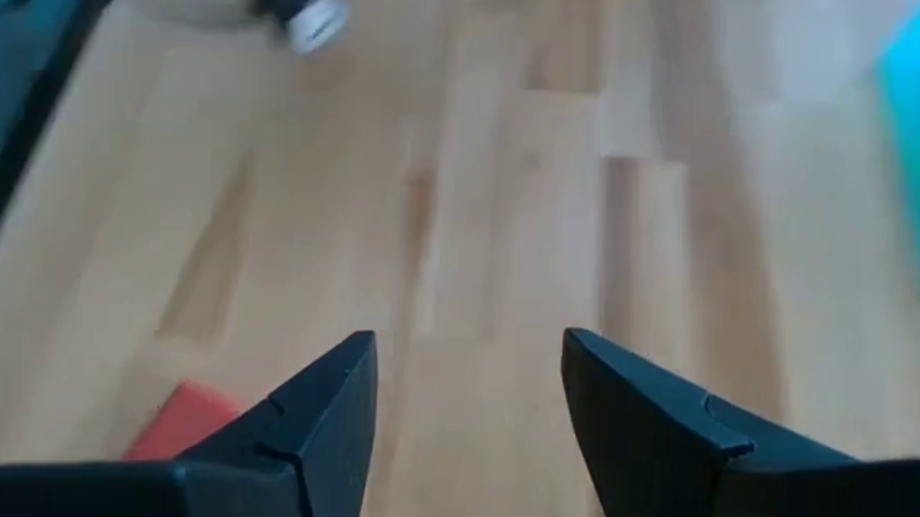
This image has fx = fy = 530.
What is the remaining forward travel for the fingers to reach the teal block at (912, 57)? 0.213 m
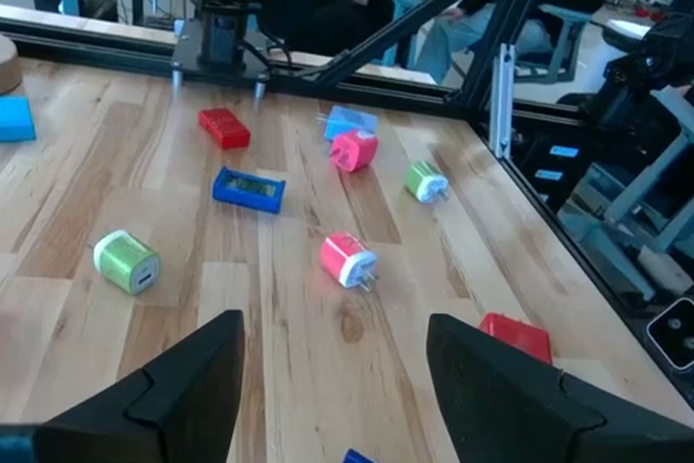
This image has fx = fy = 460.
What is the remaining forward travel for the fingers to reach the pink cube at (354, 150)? 0.405 m
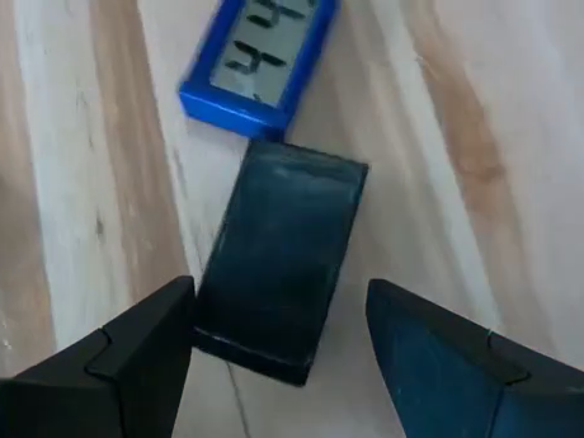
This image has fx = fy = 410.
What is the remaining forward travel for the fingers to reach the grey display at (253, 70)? 0.037 m
